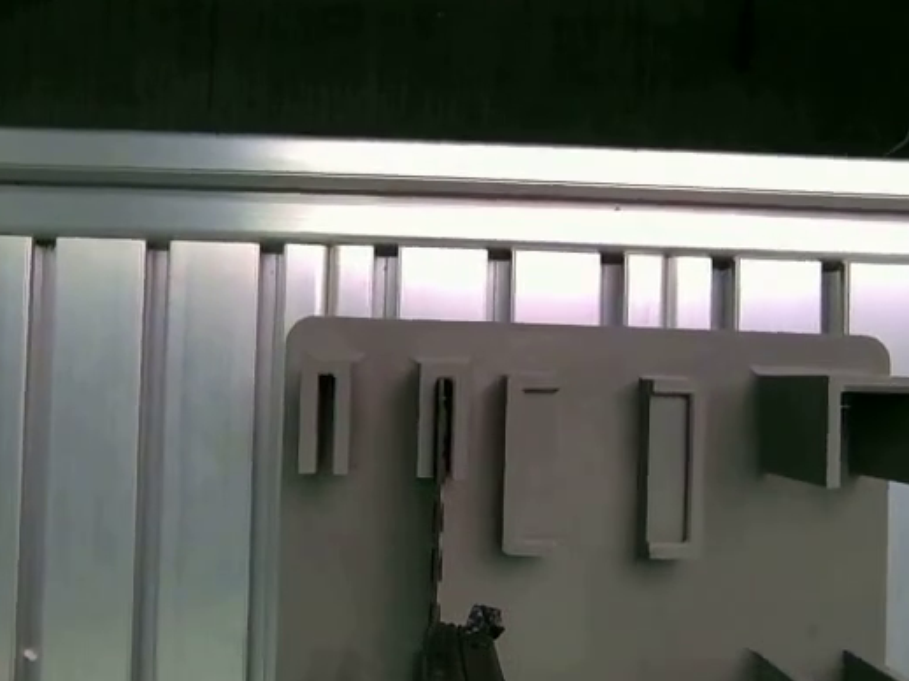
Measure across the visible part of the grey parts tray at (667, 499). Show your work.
Actual span ≈ 20.7 cm
Edges: (282, 532), (885, 555)
Span in the image = √((885 − 282)² + (555 − 532)²) = 603 px
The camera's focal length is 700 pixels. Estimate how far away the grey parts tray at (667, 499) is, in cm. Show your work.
Distance = focal length × actual span / span in the image = 700 × 20.7 / 603 = 24.0 cm
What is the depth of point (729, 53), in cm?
107.2
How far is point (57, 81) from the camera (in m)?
1.040
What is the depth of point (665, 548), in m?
0.223
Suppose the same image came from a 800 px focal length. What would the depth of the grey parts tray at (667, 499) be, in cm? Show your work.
Distance = focal length × actual span / span in the image = 800 × 20.7 / 603 = 27.5 cm
